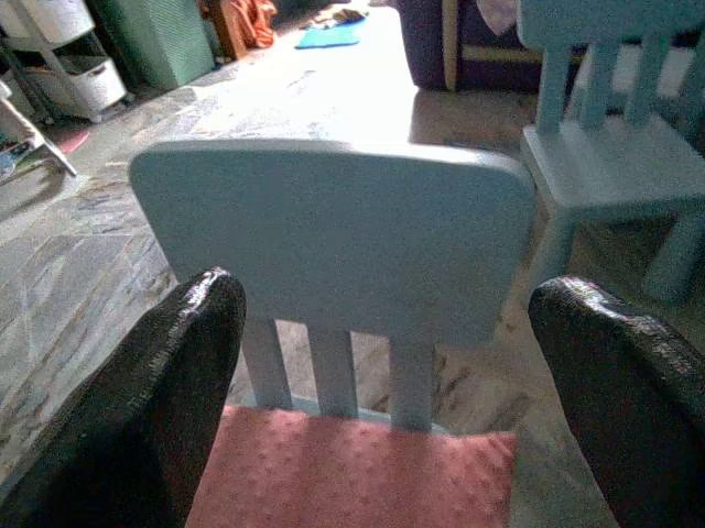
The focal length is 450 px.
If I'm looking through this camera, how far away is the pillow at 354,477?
Roughly 44.8 centimeters from the viewpoint.
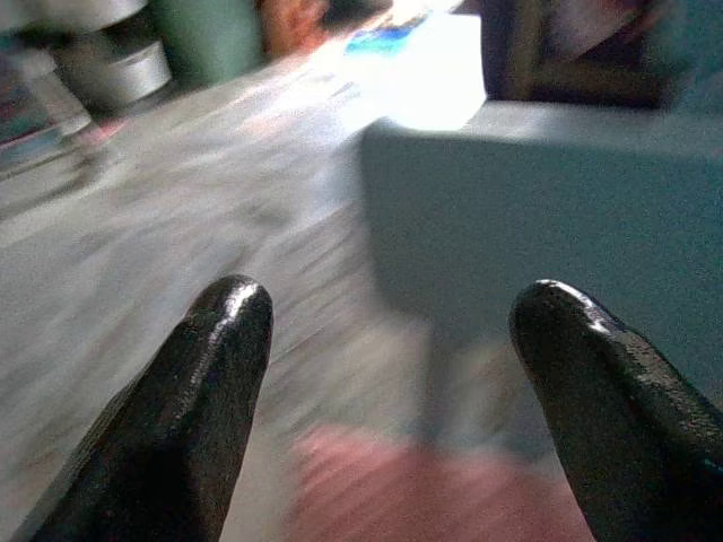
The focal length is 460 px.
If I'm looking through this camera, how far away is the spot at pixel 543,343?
Roughly 9.3 centimeters from the viewpoint.
